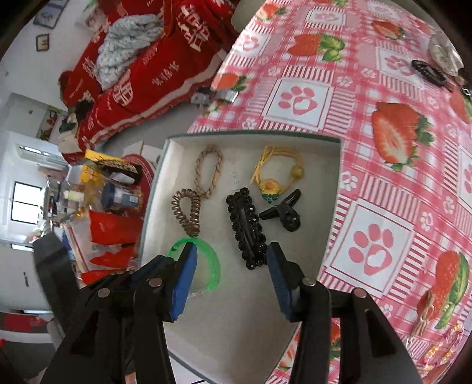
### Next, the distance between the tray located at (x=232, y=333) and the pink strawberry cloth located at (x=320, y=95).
My estimate is 292 mm.

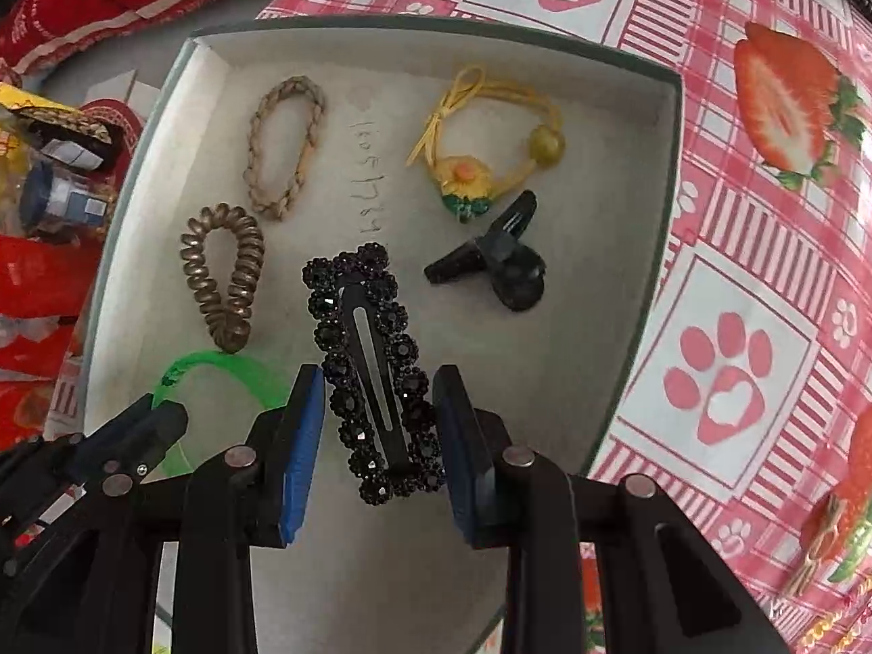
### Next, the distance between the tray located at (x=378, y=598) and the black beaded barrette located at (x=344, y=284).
My estimate is 131 mm.

